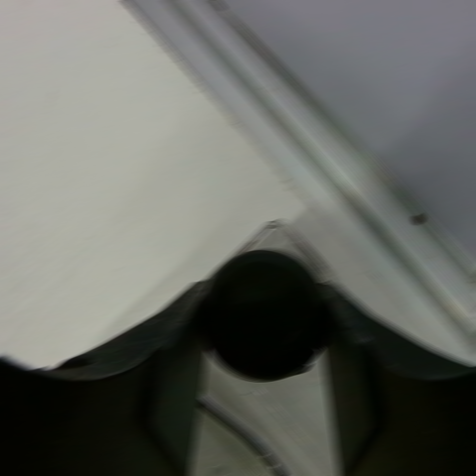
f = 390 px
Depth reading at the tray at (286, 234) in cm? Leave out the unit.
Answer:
24.5
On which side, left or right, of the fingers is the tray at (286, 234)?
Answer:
right
